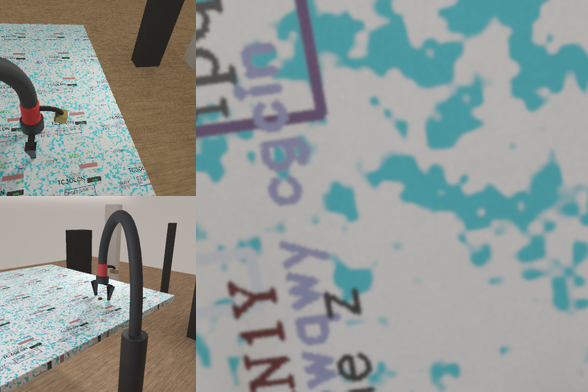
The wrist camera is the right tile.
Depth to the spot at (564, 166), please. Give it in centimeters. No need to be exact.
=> 11 centimeters
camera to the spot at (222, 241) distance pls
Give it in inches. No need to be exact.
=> 5 inches
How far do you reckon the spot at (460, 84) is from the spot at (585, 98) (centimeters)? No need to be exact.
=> 2 centimeters
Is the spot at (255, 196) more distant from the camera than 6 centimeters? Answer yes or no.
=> Yes
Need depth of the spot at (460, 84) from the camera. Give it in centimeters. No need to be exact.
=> 11 centimeters
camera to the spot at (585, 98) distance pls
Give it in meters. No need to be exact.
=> 0.11 meters
